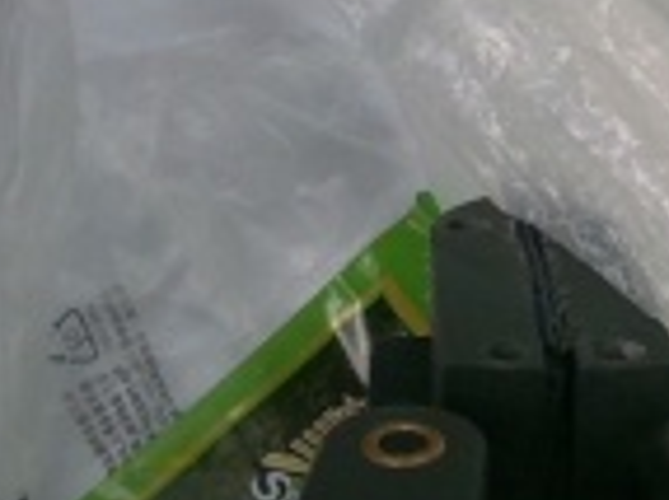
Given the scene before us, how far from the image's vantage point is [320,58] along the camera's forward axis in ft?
1.090

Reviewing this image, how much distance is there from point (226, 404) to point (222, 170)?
0.284 feet

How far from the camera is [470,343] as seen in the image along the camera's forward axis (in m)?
0.084

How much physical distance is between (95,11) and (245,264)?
0.390 feet

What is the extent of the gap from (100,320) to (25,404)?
0.032 meters

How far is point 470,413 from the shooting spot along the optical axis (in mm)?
81

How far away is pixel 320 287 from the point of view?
0.296m

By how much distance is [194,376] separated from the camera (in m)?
0.296

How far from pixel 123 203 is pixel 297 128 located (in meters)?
0.060

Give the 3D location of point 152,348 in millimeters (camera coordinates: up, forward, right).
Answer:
(-29, 305, -52)

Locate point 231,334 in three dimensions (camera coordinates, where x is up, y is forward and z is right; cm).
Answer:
(-2.4, 29.8, -2.8)

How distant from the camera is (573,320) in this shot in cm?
8.8

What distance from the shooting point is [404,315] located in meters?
0.263

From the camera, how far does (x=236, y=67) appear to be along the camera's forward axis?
13.43 inches

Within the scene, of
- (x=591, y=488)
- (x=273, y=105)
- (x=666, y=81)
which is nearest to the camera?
(x=591, y=488)

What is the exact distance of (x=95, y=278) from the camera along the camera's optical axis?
0.322 metres

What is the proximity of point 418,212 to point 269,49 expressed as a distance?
0.095 meters

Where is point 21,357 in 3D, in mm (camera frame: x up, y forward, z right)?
(-32, 315, -92)

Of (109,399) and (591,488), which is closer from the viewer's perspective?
(591,488)

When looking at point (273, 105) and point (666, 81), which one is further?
point (273, 105)

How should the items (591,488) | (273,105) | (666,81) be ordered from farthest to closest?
1. (273,105)
2. (666,81)
3. (591,488)

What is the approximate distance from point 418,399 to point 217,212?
0.780ft
